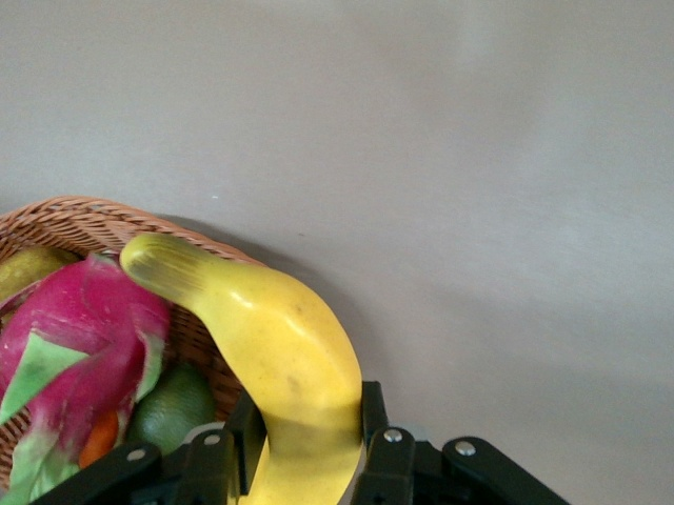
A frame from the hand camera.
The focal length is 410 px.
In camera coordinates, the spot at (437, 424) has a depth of 34.1 cm.
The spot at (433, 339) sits 34.0 cm from the camera.
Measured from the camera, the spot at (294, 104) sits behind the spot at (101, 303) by 8.3 cm.
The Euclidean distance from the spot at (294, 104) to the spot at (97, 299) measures 21.5 cm.
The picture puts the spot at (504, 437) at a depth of 33.5 cm.
